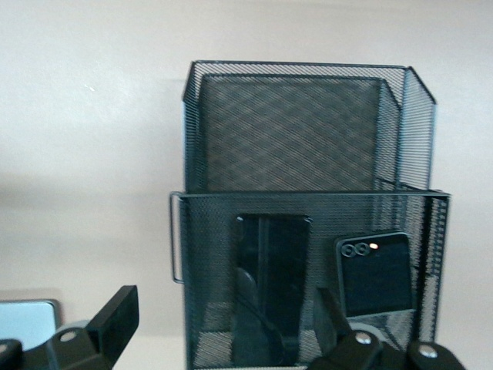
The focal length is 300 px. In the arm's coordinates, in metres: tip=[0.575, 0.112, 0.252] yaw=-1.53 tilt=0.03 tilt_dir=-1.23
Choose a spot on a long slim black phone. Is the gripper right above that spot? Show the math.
Long slim black phone: pixel (269, 290)
Spot straight below the gripper: (232, 234)
Offset right in the picture ≈ 0.036 m
Offset up in the picture ≈ -0.058 m
Picture right, in the arm's axes = (cos(yaw), sin(yaw)) = (cos(-1.53), sin(-1.53)) = (0.041, -0.999)
Picture up, in the arm's axes = (-sin(yaw), cos(yaw)) = (0.999, 0.041)
Move = offset right × picture right + offset up × picture up = 0.036 × (0.041, -0.999) + (-0.058) × (0.999, 0.041) = (-0.056, -0.038) m
New position = tip + move = (0.575, 0.112) + (-0.056, -0.038) = (0.519, 0.074) m
Distance to move = √((-0.056)² + (-0.038)²) = 0.068 m
Lined up (within 0.02 m)? 0.068 ≥ 0.02, so no
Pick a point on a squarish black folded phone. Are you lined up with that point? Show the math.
Squarish black folded phone: pixel (375, 274)
Spot straight below the gripper: (232, 234)
Offset right in the picture ≈ 0.138 m
Offset up in the picture ≈ -0.040 m
Picture right, in the arm's axes = (cos(yaw), sin(yaw)) = (cos(-1.53), sin(-1.53)) = (0.041, -0.999)
Picture up, in the arm's axes = (-sin(yaw), cos(yaw)) = (0.999, 0.041)
Move = offset right × picture right + offset up × picture up = 0.138 × (0.041, -0.999) + (-0.040) × (0.999, 0.041) = (-0.034, -0.140) m
New position = tip + move = (0.575, 0.112) + (-0.034, -0.140) = (0.541, -0.028) m
Distance to move = √((-0.034)² + (-0.140)²) = 0.144 m
Lined up (within 0.02 m)? 0.144 ≥ 0.02, so no
